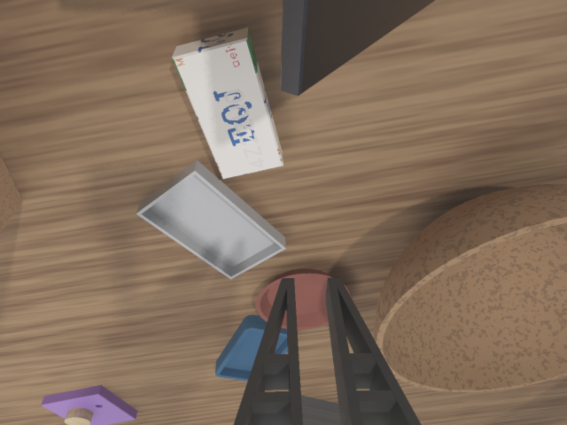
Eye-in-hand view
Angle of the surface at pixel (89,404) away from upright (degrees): 89
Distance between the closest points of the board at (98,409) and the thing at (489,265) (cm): 28.1
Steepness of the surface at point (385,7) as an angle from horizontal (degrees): 54
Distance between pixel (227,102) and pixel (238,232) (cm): 9.5
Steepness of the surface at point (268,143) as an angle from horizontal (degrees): 0
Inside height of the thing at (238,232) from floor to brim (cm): 0.8
